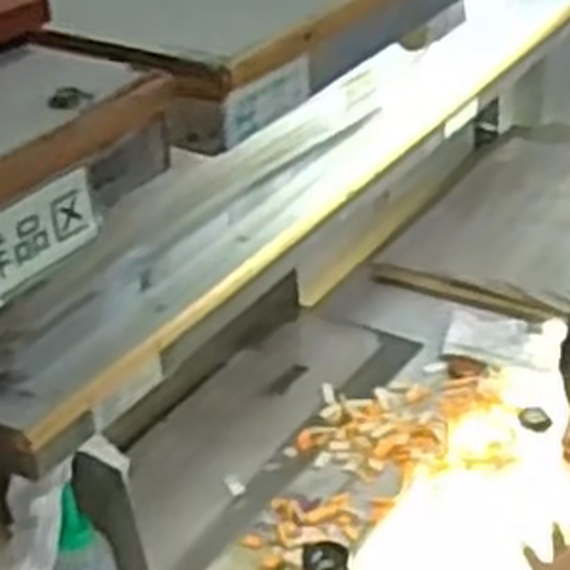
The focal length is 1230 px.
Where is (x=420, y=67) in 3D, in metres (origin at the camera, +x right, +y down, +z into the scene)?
(0.113, -0.180, 1.023)

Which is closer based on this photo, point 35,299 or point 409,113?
point 35,299

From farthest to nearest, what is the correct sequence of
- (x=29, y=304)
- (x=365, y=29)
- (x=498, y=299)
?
(x=498, y=299), (x=29, y=304), (x=365, y=29)

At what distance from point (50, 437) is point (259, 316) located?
732mm

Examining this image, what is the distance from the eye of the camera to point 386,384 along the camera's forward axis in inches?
51.99

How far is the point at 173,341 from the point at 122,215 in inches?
3.24

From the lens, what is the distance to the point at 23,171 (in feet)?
1.26

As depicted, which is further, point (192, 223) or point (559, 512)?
point (559, 512)

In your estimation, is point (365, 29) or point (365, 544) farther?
point (365, 544)

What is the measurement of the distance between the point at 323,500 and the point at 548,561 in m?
0.23

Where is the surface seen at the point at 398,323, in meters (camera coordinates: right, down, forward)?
(0.132, 0.045, 1.427)

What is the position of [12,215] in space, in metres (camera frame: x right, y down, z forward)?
(-0.082, -0.021, 0.387)

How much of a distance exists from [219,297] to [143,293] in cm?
5.0

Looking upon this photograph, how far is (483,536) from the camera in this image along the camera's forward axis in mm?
1094

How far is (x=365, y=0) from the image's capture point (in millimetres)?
550

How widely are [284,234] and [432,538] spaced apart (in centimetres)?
39.0

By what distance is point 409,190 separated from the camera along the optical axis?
163.3 centimetres

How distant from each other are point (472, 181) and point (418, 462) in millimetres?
606

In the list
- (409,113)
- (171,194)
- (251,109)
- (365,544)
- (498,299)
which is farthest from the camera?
(498,299)

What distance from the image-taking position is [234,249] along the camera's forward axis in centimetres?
82.5

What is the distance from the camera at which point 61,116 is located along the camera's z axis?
0.40m

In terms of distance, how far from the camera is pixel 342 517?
1133 mm

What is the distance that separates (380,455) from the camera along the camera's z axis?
120.1cm
